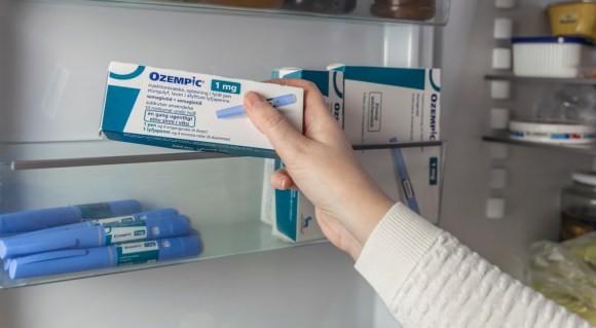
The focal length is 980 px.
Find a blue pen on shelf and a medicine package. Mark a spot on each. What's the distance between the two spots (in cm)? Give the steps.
Blue pen on shelf: pixel (105, 256), depth: about 80.4 cm
Medicine package: pixel (189, 110), depth: about 77.4 cm
Gap across the image: about 13.9 cm
Depth gap = 80.4 - 77.4 = 3.0 cm
Distance = sqrt(gap across the image^2 + depth gap^2) = sqrt(13.9^2 + 3.0^2) = 14.2 cm
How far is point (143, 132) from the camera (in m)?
0.764
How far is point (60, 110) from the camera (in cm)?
85.7
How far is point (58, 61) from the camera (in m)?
0.851
